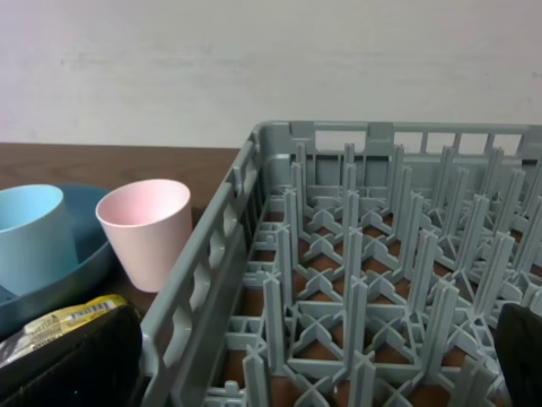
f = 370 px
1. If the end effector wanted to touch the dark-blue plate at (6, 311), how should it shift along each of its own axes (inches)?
Left: 8.7 in, down: 4.3 in and forward: 5.2 in.
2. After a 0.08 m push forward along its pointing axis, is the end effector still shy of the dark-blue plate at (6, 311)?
Yes.
